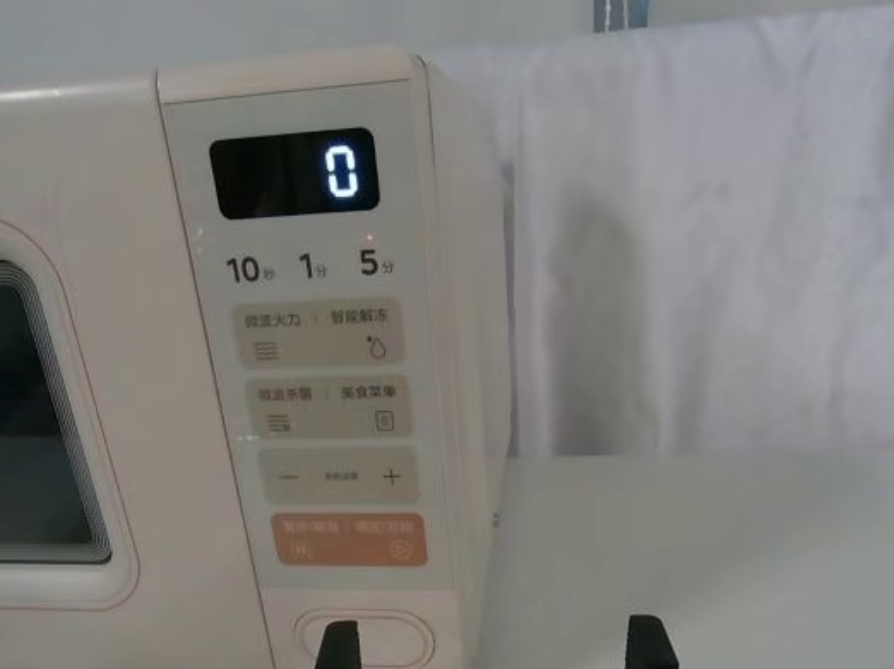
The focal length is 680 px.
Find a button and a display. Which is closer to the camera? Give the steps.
Button: at (396, 640), depth ≈ 26.8 cm
Display: at (312, 171), depth ≈ 20.6 cm
Comparison: 20.6 < 26.8
Closer: display
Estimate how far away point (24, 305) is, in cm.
23.8
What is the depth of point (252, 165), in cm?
20.7
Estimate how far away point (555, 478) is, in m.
0.48
